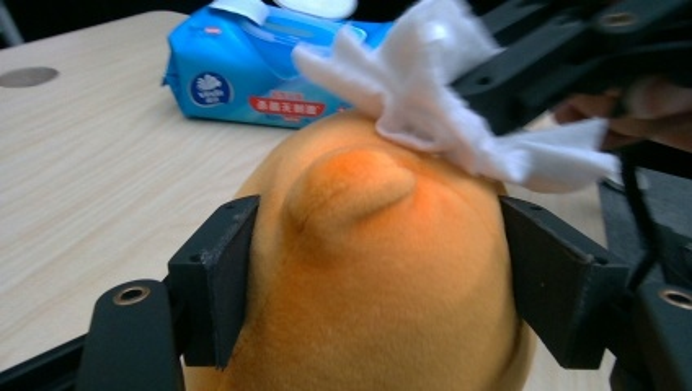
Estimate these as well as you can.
> Is it the spot at (20, 127) or the spot at (495, 160) that's closer to the camera?
spot at (495, 160)
> Taking depth into account, what's the distance between the spot at (523, 64) and the spot at (495, 160)? Answer in cm. Digits only.
2.3
> I'd like the distance from the camera to the spot at (368, 67). Answer in cm. Digits only.
8.9
> how far away is the spot at (557, 367) from the spot at (216, 41)
Answer in cm. Digits only.
30.2
> Let me know the depth of the spot at (523, 64). Answer in cm. Digits only.
8.2
> How far back from the lens is the spot at (557, 367)? Answer in cm. Digits only.
16.7
